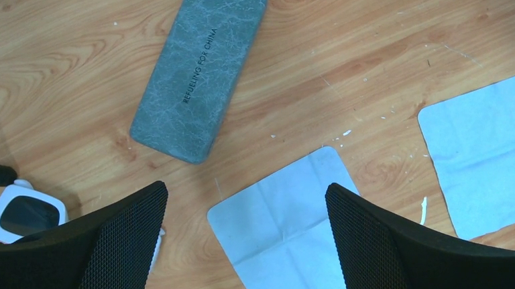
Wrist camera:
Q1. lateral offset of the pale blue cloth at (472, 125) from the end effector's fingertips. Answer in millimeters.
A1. right by 217

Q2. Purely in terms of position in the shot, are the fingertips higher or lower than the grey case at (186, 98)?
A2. lower

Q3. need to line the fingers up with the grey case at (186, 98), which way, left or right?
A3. left

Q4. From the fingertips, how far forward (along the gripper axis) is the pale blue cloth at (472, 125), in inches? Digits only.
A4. 4.7

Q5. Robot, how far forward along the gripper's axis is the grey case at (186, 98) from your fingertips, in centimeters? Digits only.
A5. 10.4

